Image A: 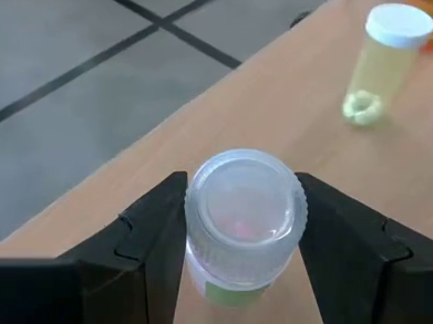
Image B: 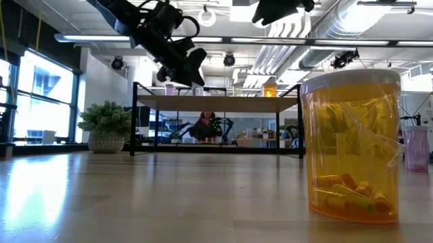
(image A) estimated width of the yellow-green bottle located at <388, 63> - 2.5 cm
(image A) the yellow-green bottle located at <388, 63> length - 6.1 cm
